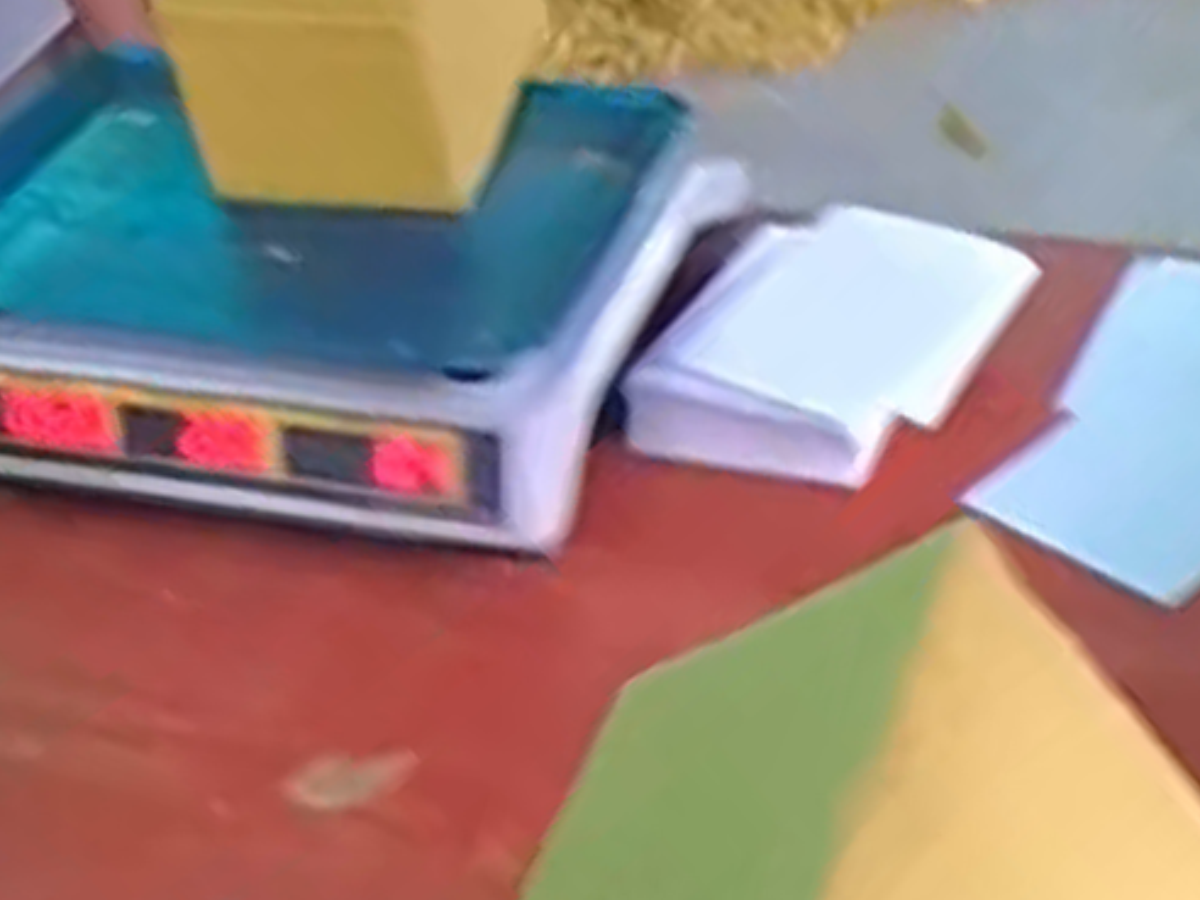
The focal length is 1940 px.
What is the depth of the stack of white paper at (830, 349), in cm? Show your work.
Edges: (627, 441), (1037, 267)
True size ≈ 21.0 cm
Size in the image = √((1037 - 627)² + (441 - 267)²) = 445 px
Depth = focal length · true size / size in the image = 1940 · 21.0 / 445 = 91.6 cm
